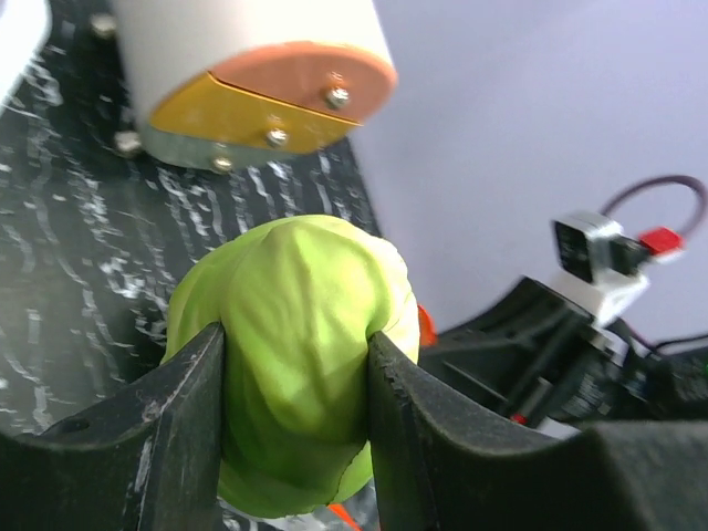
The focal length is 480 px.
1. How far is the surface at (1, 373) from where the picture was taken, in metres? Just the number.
0.327
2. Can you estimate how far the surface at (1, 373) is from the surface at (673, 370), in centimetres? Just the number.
46.6
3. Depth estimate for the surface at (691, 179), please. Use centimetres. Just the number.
69.2
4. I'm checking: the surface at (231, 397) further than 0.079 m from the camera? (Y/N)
Y.
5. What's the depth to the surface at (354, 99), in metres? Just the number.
0.450
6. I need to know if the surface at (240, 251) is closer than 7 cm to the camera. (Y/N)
N.
